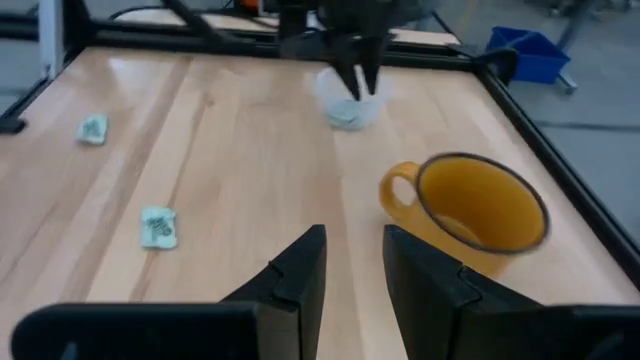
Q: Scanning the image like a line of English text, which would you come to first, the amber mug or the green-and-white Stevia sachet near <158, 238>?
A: The green-and-white Stevia sachet
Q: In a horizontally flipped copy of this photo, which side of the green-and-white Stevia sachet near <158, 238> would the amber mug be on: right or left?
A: Left
